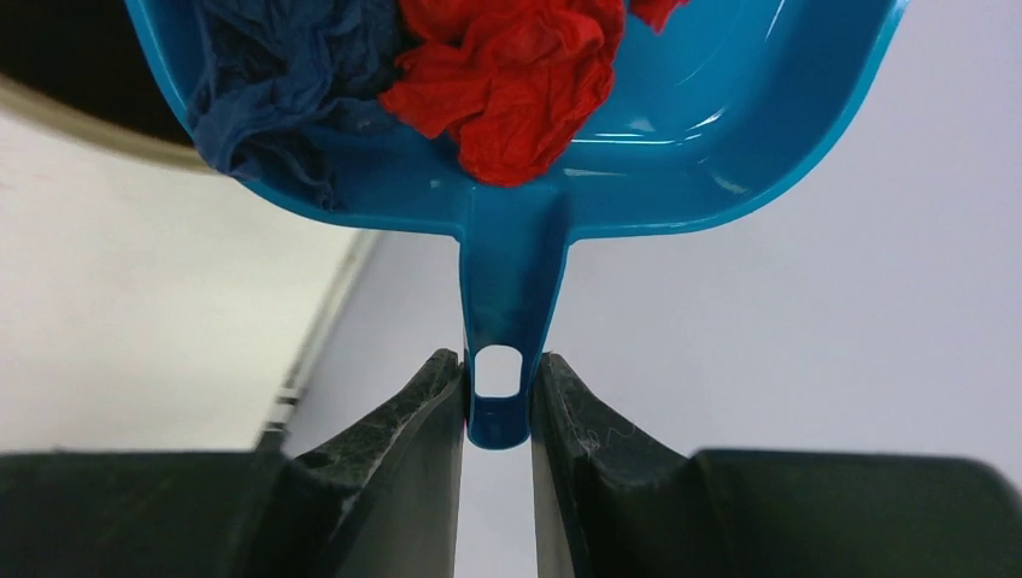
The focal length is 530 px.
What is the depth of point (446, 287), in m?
0.471
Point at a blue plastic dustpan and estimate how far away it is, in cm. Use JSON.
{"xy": [729, 108], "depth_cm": 10.8}
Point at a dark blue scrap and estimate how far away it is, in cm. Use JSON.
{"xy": [299, 53], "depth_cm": 8.7}
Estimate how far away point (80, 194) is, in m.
0.333
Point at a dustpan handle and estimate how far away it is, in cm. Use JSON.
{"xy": [512, 240], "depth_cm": 11.0}
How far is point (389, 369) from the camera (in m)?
0.497
